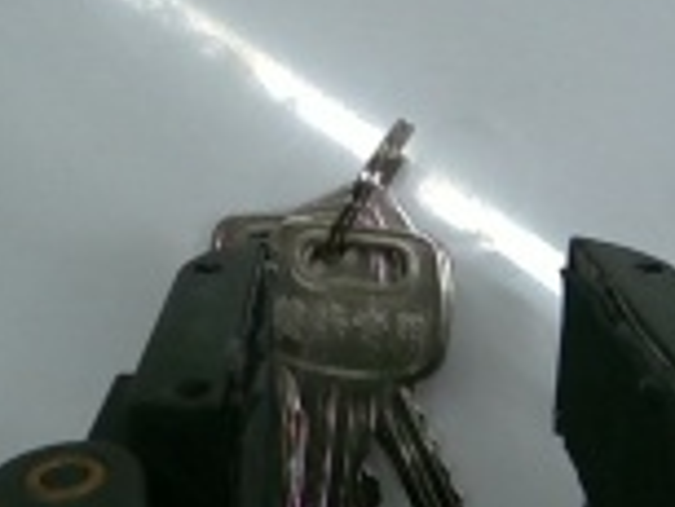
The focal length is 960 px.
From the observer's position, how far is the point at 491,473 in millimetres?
131

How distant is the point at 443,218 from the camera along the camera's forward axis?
137mm

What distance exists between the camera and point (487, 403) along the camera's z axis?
0.133 meters

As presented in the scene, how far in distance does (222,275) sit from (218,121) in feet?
0.171

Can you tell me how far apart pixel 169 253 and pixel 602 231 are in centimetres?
6.2

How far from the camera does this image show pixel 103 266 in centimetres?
13.7

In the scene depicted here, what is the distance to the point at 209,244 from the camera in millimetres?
138

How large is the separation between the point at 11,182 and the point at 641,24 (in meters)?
0.095

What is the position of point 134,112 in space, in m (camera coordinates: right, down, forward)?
(-0.030, -0.021, 0.141)

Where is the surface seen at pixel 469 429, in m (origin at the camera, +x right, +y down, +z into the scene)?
(0.018, 0.024, 0.133)

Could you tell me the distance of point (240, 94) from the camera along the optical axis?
0.464 feet

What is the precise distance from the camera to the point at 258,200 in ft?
0.455

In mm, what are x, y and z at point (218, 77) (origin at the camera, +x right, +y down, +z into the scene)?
(-18, -26, 142)

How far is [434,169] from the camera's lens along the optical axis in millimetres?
139

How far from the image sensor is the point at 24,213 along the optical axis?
0.139 m

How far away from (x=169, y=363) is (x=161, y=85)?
2.86 inches

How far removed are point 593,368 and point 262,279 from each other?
0.109 feet
